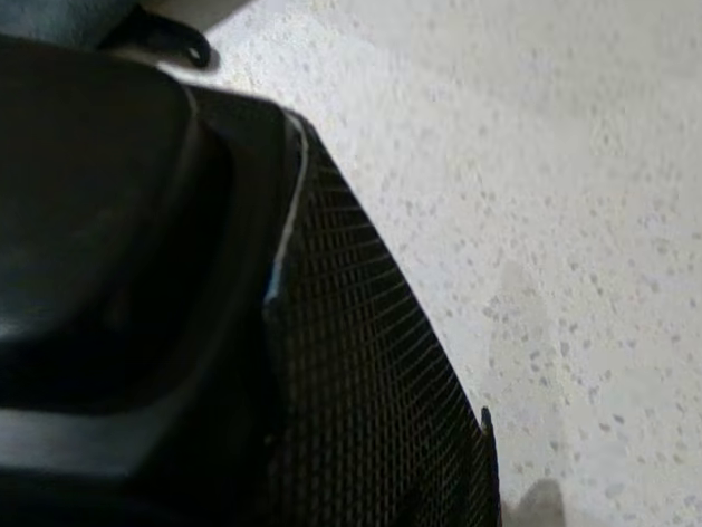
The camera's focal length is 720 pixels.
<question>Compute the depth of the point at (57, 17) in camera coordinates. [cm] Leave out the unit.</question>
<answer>28.9</answer>
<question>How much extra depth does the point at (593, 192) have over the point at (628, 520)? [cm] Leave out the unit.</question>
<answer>6.5</answer>
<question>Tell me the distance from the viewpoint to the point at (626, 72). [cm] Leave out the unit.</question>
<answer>29.7</answer>
